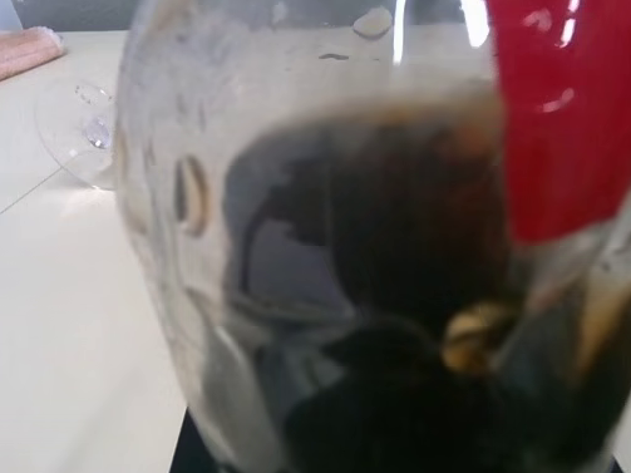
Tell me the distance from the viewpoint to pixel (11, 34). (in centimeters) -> 61 centimetres
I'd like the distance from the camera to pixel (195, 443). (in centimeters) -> 6 centimetres
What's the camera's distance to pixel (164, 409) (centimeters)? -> 18 centimetres
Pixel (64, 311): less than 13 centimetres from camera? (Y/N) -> N
